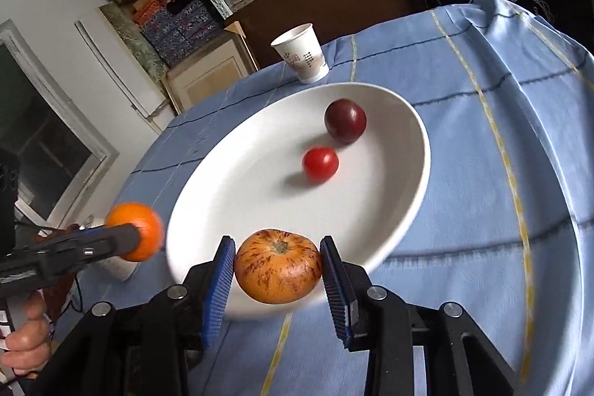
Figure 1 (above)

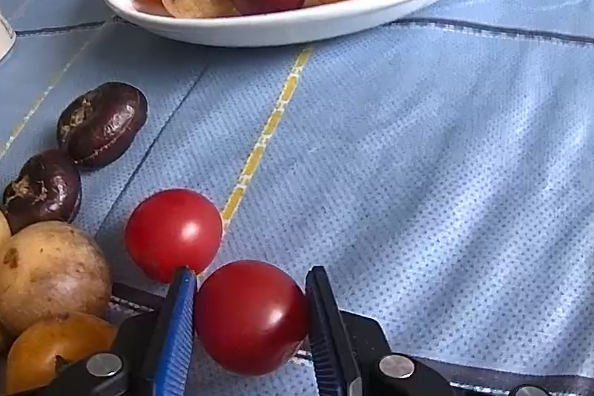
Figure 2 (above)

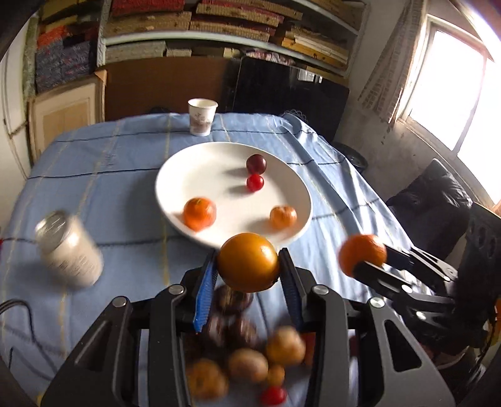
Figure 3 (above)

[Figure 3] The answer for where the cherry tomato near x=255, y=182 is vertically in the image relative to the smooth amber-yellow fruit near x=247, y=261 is up.
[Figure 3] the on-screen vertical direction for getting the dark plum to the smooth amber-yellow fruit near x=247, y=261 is down
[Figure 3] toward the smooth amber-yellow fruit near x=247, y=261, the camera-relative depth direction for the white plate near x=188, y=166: closer
